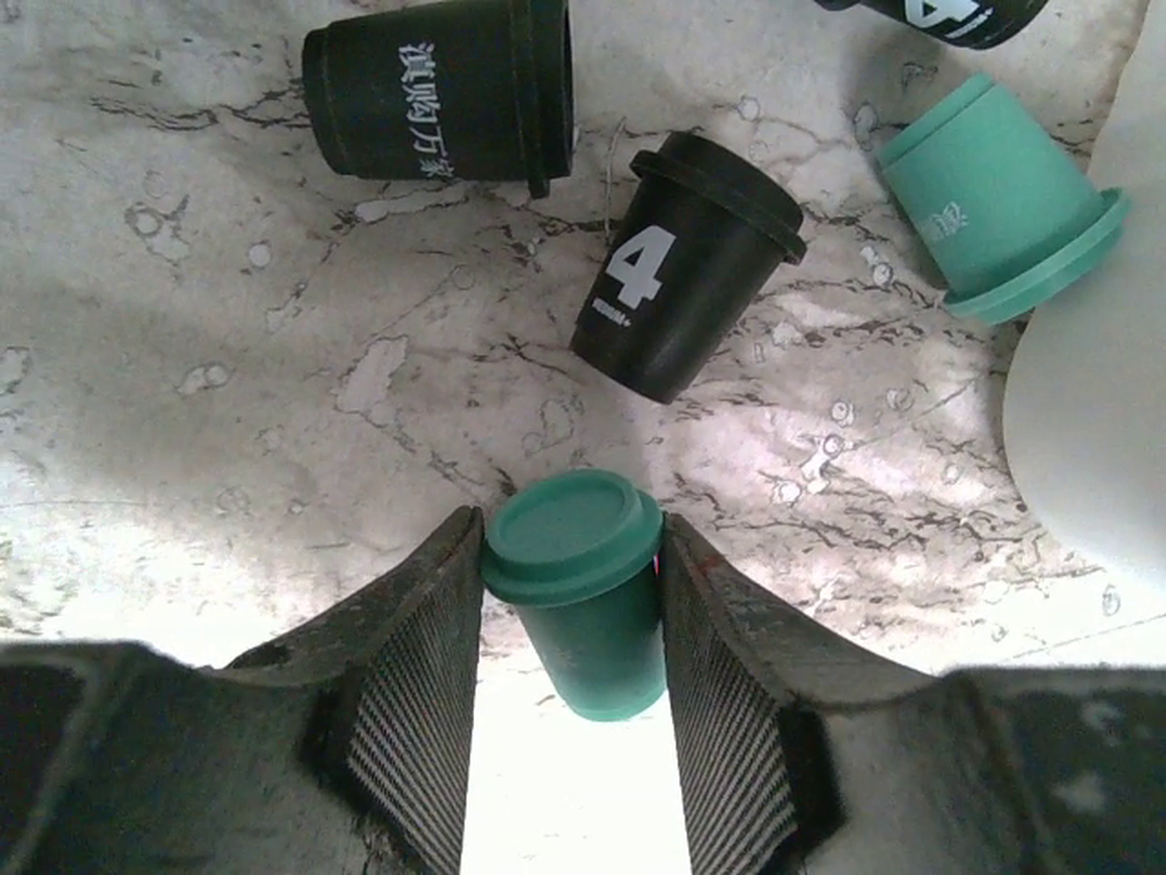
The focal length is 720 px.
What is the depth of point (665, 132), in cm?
14.8
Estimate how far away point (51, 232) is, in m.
0.132
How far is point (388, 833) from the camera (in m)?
0.072
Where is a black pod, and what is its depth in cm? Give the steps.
Location: (711, 226)
Endpoints: (607, 375), (747, 164)
Apparent size = √((747 - 607)² + (375 - 164)²) = 253 px
True size ≈ 4.3 cm
Distance from the camera = focal length · true size / apparent size = 720 · 4.3 / 253 = 12.2 cm
